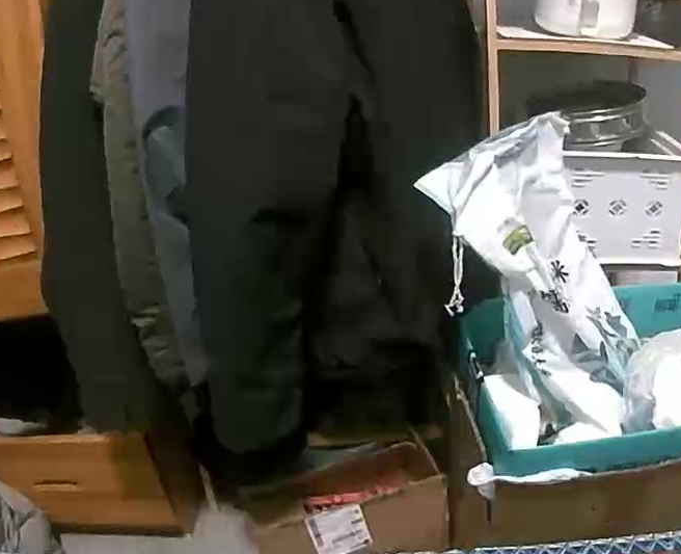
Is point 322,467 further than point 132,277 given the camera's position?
Yes

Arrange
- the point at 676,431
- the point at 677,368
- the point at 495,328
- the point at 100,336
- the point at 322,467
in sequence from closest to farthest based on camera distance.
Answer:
the point at 676,431 → the point at 677,368 → the point at 100,336 → the point at 495,328 → the point at 322,467

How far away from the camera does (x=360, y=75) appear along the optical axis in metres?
0.621

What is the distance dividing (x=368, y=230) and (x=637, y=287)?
0.384 metres

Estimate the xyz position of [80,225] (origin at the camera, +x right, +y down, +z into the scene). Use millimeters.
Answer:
(-278, -65, 644)

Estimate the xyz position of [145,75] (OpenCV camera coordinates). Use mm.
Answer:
(-189, -198, 575)

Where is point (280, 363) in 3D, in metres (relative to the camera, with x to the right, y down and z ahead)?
(-0.063, 0.088, 0.661)

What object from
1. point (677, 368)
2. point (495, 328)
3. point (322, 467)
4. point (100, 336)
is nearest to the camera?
point (677, 368)

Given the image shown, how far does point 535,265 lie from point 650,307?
301 millimetres

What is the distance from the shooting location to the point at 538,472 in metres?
0.580

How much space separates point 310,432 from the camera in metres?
0.965

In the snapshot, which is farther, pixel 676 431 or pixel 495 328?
pixel 495 328

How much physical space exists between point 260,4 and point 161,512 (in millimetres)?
735

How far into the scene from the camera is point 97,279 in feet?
2.162

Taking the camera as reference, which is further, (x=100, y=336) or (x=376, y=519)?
(x=376, y=519)

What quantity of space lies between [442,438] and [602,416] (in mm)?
288

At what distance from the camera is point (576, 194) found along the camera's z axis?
2.596ft

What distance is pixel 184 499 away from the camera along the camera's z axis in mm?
944

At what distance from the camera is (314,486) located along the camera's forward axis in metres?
0.854

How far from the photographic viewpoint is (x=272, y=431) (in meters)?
0.676

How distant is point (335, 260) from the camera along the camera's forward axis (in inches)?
28.43

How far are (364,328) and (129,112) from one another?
355 mm

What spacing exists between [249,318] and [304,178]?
14.4cm
